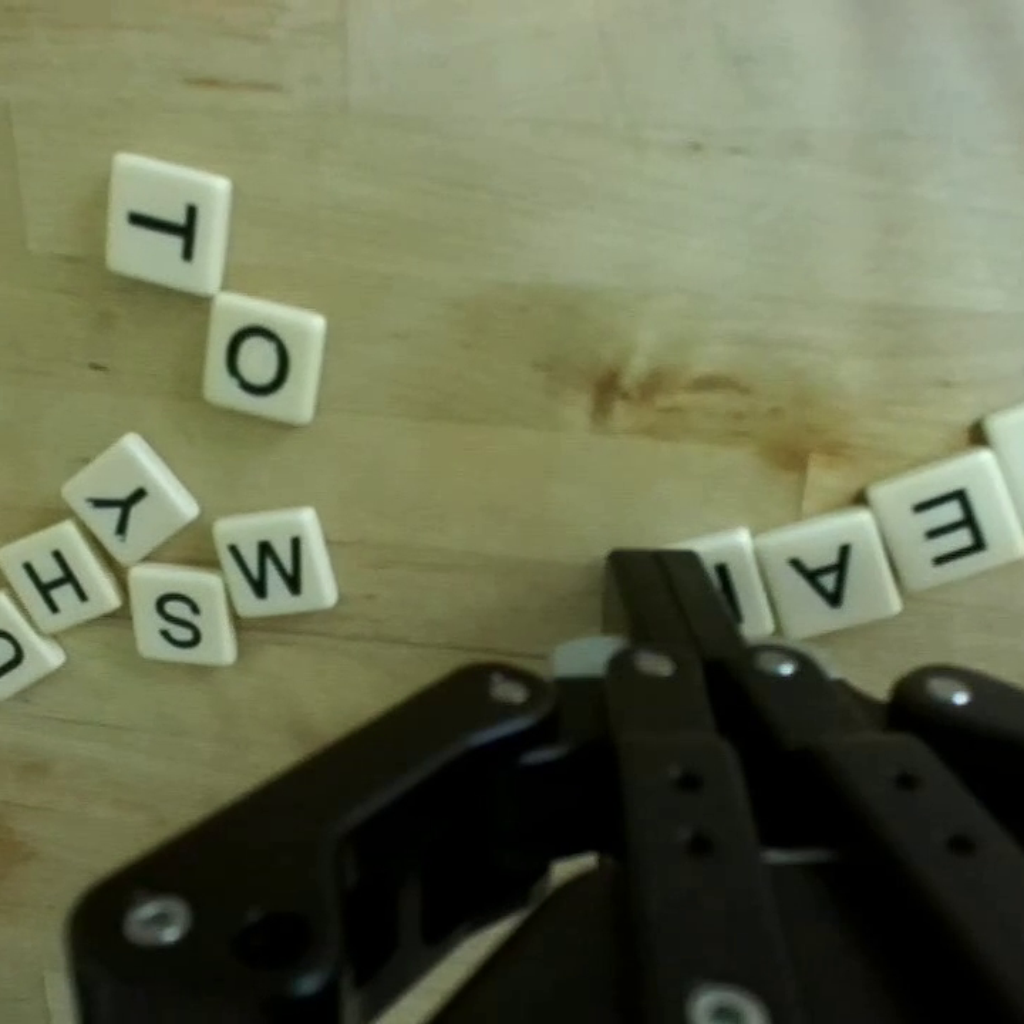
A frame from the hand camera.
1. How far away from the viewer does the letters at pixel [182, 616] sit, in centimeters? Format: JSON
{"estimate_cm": 19.2}
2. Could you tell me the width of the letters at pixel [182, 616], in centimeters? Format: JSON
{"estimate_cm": 1.9}
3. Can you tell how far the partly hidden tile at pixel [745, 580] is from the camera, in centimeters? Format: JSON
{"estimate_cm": 17.0}
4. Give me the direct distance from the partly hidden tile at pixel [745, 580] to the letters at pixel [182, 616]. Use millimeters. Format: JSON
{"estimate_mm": 100}
